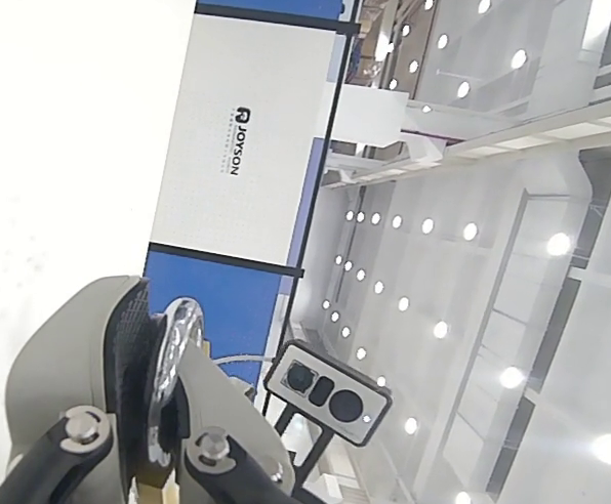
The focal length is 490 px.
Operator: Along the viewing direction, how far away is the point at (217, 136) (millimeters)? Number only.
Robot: 2693
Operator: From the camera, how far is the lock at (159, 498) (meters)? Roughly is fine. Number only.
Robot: 0.11
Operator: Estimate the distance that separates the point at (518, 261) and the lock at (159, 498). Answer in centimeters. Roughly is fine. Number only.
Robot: 566
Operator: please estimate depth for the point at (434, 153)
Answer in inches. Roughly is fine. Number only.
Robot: 239
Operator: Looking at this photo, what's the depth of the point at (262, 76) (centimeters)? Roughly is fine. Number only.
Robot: 265
